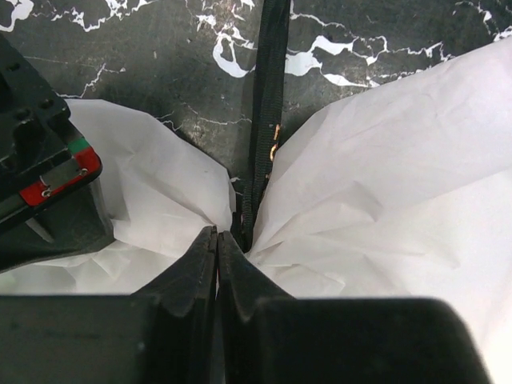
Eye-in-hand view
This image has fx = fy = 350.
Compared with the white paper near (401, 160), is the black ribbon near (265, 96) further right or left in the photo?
left
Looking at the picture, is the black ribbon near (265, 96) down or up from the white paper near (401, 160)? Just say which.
up
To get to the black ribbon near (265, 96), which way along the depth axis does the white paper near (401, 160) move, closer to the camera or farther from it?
farther
